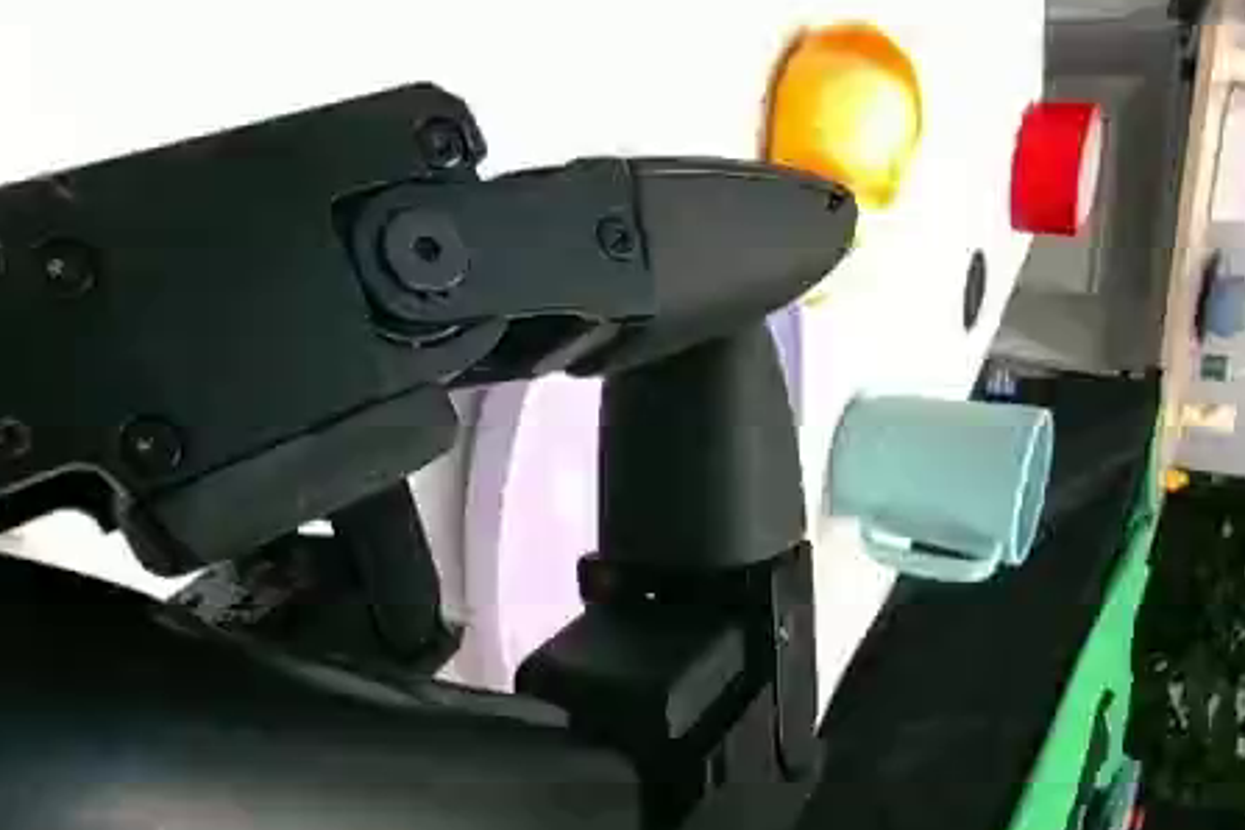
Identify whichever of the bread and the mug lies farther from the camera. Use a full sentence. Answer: In this photo, of the bread and the mug, the more distant one is the mug.
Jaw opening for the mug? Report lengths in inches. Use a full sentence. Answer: To fit around the mug, the fingers should spread 4.3 inches.
